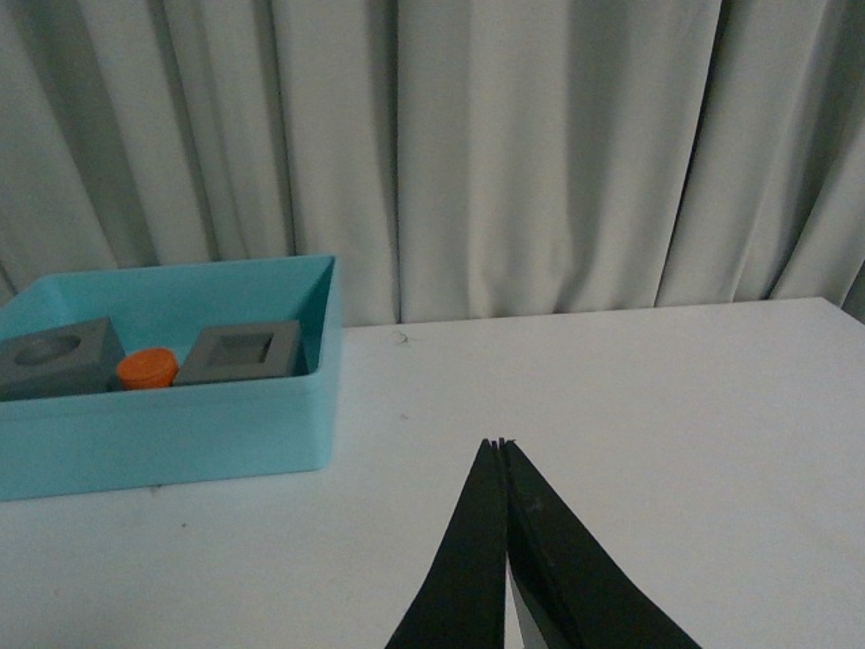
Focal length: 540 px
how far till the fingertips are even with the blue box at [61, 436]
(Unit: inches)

8.9 in

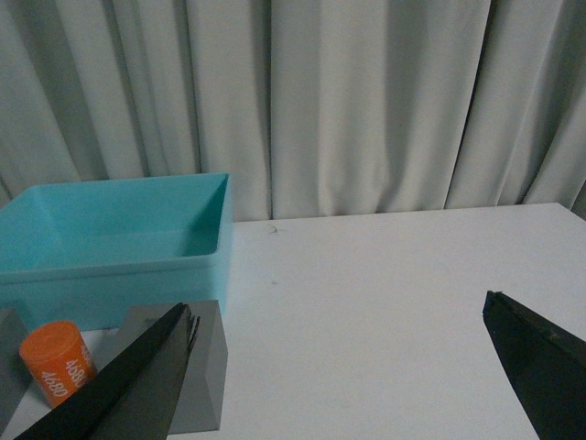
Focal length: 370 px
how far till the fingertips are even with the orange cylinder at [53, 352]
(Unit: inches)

5.4 in

